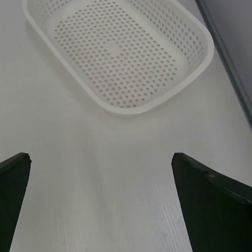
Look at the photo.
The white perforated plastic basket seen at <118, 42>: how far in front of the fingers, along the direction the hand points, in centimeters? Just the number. 38.7
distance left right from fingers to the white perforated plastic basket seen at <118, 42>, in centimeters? right by 3.2
